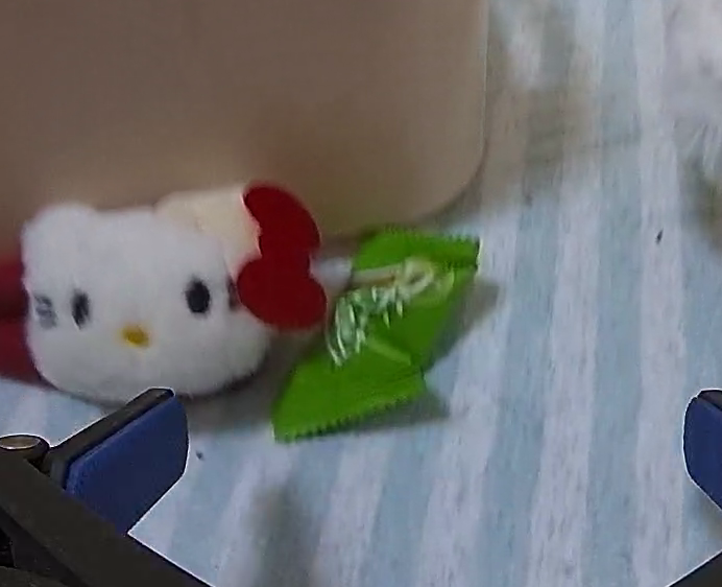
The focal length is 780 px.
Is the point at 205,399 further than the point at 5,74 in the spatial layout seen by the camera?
Yes

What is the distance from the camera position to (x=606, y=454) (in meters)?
0.183

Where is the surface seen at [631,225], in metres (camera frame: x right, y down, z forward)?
(0.081, -0.020, 0.225)

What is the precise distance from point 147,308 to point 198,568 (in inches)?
2.52

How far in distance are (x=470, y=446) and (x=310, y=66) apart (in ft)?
0.331

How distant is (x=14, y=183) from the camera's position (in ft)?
0.648

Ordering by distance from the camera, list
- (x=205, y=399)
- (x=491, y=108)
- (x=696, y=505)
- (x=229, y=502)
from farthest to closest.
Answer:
(x=491, y=108)
(x=205, y=399)
(x=229, y=502)
(x=696, y=505)

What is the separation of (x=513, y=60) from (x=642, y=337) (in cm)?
13.4

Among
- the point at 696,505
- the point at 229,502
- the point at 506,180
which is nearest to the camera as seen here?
the point at 696,505

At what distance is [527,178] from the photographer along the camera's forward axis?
9.61 inches

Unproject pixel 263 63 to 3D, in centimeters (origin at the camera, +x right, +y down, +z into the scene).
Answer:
(-2.4, -5.4, 17.8)

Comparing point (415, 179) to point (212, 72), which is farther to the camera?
point (415, 179)

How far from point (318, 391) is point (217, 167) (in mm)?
63

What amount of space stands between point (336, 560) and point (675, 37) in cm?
16.2

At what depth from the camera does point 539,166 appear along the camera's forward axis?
24.6cm

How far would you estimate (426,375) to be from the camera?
206 mm

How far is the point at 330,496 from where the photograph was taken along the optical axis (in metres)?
0.188

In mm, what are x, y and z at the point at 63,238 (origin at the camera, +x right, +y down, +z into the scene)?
(-79, -13, 195)

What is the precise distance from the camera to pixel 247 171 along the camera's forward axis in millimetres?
203

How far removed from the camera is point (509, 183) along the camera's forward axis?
0.243 metres

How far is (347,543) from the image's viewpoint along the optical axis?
0.591ft

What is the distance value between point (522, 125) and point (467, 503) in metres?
0.137

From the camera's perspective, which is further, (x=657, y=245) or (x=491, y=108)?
(x=491, y=108)
